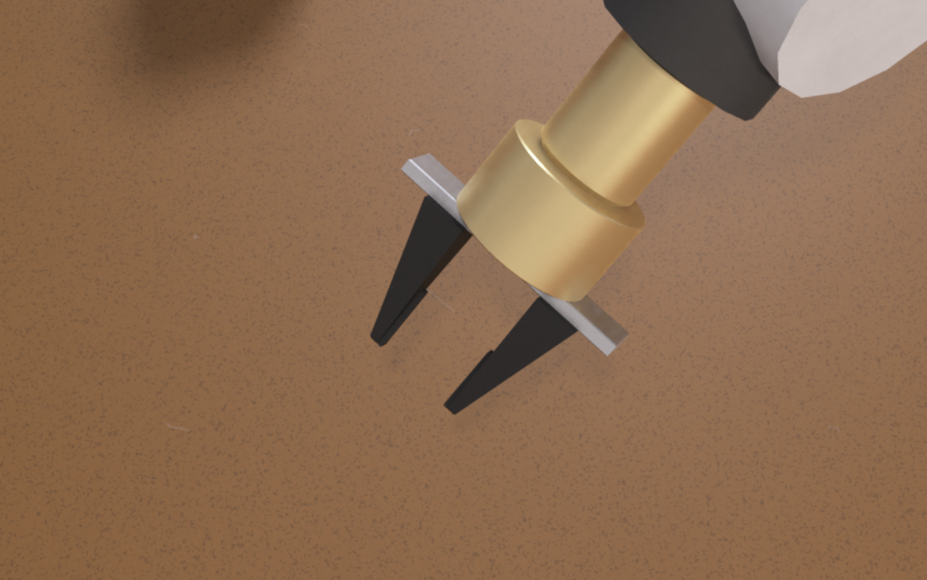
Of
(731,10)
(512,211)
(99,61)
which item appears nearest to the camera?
(731,10)

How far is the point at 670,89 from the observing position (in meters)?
0.551

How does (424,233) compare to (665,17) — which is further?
(424,233)

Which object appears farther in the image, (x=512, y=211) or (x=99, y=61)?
(x=99, y=61)

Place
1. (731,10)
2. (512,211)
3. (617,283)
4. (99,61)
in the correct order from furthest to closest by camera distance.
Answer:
1. (99,61)
2. (617,283)
3. (512,211)
4. (731,10)

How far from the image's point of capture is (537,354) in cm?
59.4

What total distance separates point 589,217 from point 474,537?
25.5 cm

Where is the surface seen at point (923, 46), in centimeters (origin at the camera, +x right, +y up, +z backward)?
(26.6, 14.1, -90.6)

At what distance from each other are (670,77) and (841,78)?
0.200ft

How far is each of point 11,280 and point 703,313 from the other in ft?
1.213

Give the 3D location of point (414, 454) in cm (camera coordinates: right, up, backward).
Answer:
(-2.5, -8.3, -78.8)

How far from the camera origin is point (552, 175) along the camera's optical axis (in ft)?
1.837

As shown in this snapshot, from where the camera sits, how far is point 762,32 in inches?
20.28

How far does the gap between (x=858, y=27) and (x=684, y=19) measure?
5.8 cm

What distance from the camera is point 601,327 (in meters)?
0.589

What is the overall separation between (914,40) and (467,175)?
0.350 meters

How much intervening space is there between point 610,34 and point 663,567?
0.323 metres

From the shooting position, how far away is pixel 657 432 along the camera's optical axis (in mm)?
792

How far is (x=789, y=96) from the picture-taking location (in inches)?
35.05

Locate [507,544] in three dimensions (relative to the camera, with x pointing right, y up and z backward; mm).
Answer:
(21, -124, -765)

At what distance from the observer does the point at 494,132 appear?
881 mm

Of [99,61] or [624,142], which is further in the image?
[99,61]

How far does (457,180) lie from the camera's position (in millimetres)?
613
